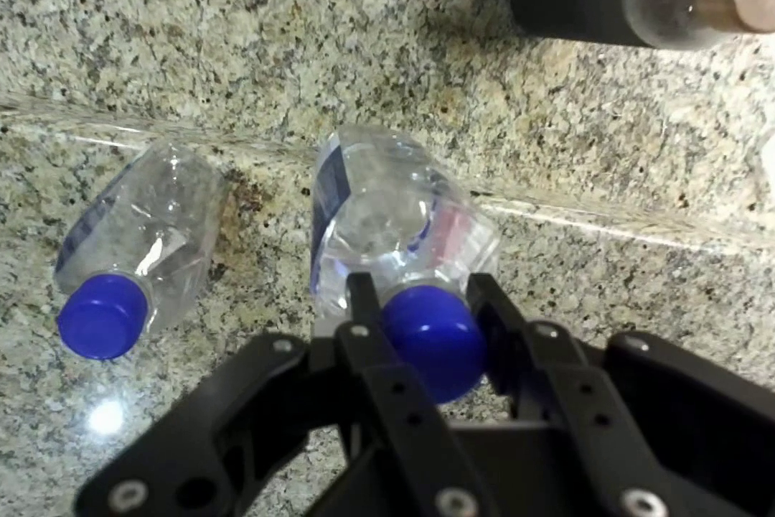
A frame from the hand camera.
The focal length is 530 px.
- What's the blue cap at pixel <105, 311>'s width? I need it in metres.
- 0.03m
- At what distance from the camera does the blue cap at pixel <105, 311> appear? I need it in metres.
- 0.20m
